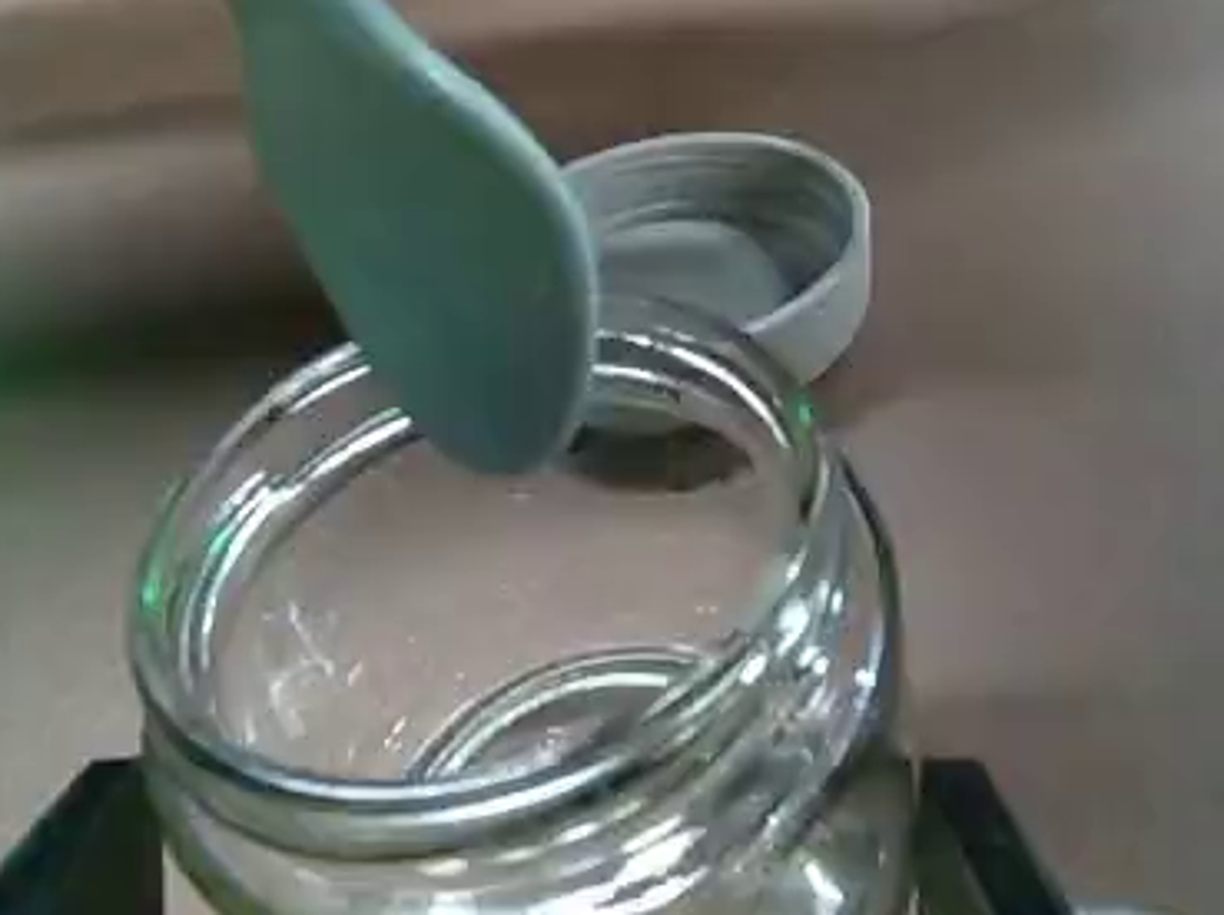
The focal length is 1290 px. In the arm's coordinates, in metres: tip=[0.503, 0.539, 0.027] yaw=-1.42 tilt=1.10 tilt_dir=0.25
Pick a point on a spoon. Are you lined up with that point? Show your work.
Spoon: pixel (333, 81)
Spot straight below the gripper: (593, 893)
Gap right in the image ≈ -0.001 m
Gap up in the image ≈ 0.013 m
Image right, in the arm's axes = (cos(yaw), sin(yaw)) = (cos(-1.42), sin(-1.42)) = (0.150, -0.989)
Image up, in the arm's axes = (-sin(yaw), cos(yaw)) = (0.989, 0.150)
Move = gap right * image right + gap up * image up = -0.001 * (0.150, -0.989) + 0.013 * (0.989, 0.150) = (0.013, 0.003) m
Goal = tip + move = (0.503, 0.539) + (0.013, 0.003) = (0.516, 0.542) m
Distance to move = sqrt(0.013^2 + 0.003^2) = 0.013 m
Lined up (within 0.02 m)? 0.013 < 0.02, so yes
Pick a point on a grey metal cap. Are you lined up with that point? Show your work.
Grey metal cap: pixel (714, 243)
Spot straight below the gripper: (593, 893)
Gap right in the image ≈ 0.026 m
Gap up in the image ≈ 0.145 m
Image right, in the arm's axes = (cos(yaw), sin(yaw)) = (cos(-1.42), sin(-1.42)) = (0.150, -0.989)
Image up, in the arm's axes = (-sin(yaw), cos(yaw)) = (0.989, 0.150)
Move = gap right * image right + gap up * image up = 0.026 * (0.150, -0.989) + 0.145 * (0.989, 0.150) = (0.147, -0.004) m
Goal = tip + move = (0.503, 0.539) + (0.147, -0.004) = (0.650, 0.535) m
Distance to move = sqrt(0.147^2 + (-0.004)^2) = 0.147 m
Lined up (within 0.02 m)? 0.147 >= 0.02, so no
